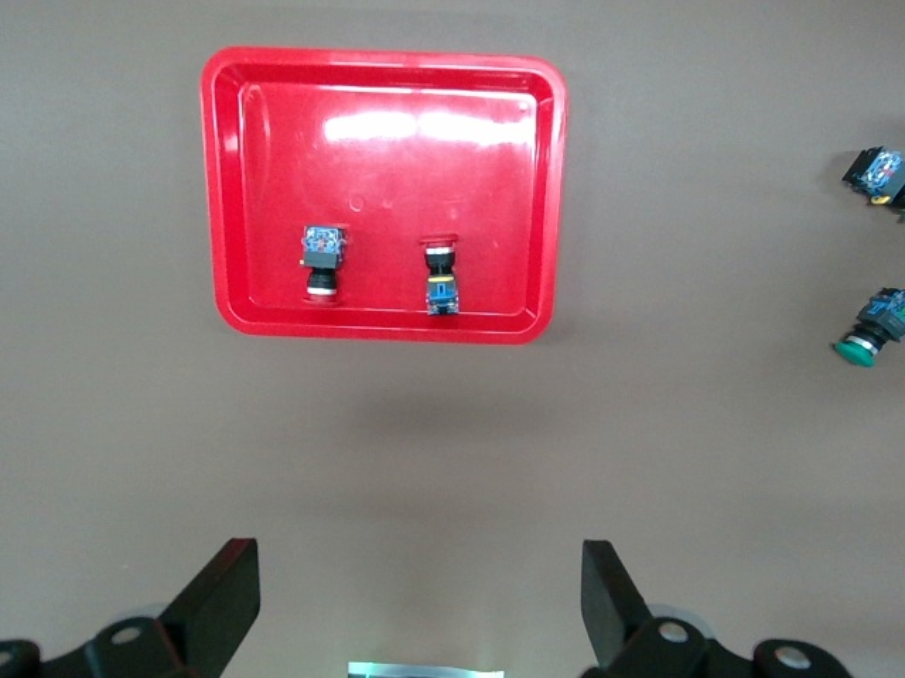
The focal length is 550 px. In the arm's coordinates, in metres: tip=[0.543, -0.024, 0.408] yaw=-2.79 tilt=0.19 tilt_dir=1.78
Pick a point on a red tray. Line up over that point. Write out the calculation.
Red tray: at (406, 149)
Going straight down, the gripper lands at: (455, 303)
Offset right in the image ≈ -0.045 m
Offset up in the image ≈ 0.145 m
Image right, in the arm's axes = (cos(yaw), sin(yaw)) = (cos(-2.79), sin(-2.79)) = (-0.939, -0.344)
Image up, in the arm's axes = (-sin(yaw), cos(yaw)) = (0.344, -0.939)
Move = offset right · image right + offset up · image up = -0.045 · (-0.939, -0.344) + 0.145 · (0.344, -0.939) = (0.092, -0.121) m
Goal = tip + move = (0.543, -0.024) + (0.092, -0.121) = (0.635, -0.145) m
Length of the move = √(0.092² + (-0.121)²) = 0.152 m
Lined up before the move (within 0.02 m)? 0.152 ≥ 0.02, so no
